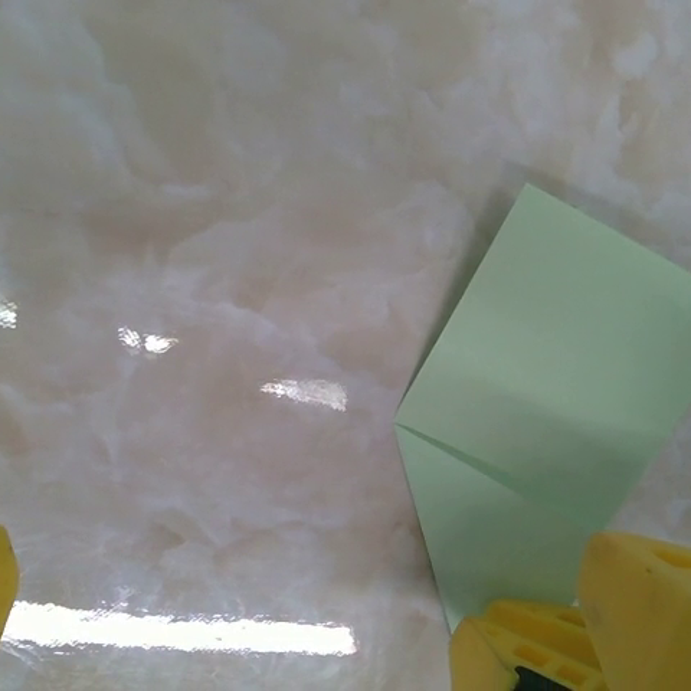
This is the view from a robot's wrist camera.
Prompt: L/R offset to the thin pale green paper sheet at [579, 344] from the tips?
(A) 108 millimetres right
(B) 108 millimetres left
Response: (A)

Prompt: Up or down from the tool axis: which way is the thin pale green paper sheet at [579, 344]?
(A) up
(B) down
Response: (B)

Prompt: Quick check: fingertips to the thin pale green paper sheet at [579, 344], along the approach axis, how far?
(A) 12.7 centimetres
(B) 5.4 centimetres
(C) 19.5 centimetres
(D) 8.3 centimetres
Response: (A)

